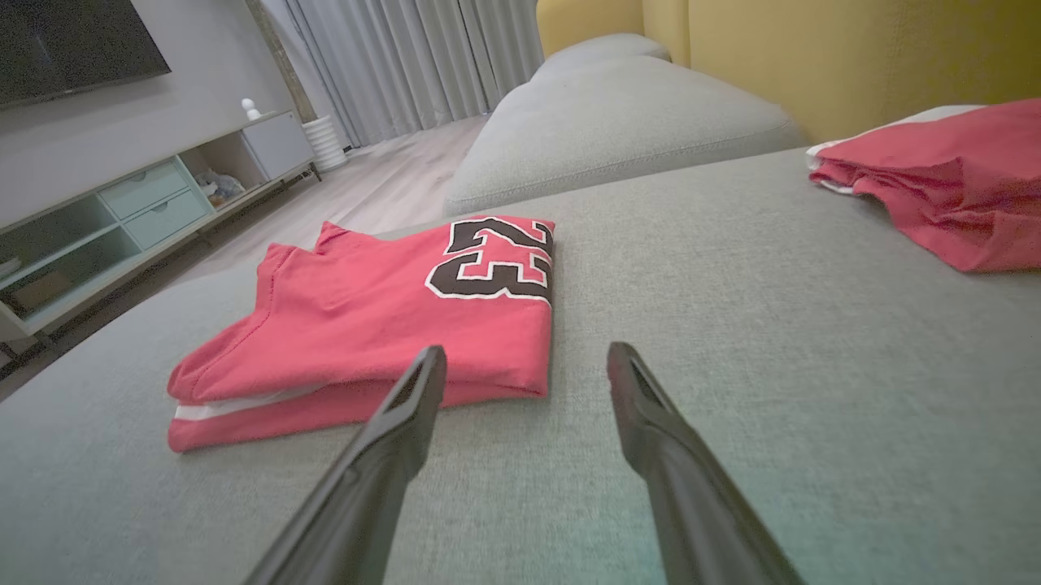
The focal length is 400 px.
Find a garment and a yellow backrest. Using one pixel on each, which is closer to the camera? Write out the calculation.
Garment: pixel (367, 299), depth ≈ 23.1 cm
Yellow backrest: pixel (858, 62), depth ≈ 45.1 cm
Compare the depths: 23.1 < 45.1
Closer to the camera: garment
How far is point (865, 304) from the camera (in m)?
0.18
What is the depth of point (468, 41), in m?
3.17
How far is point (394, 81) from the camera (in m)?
3.42
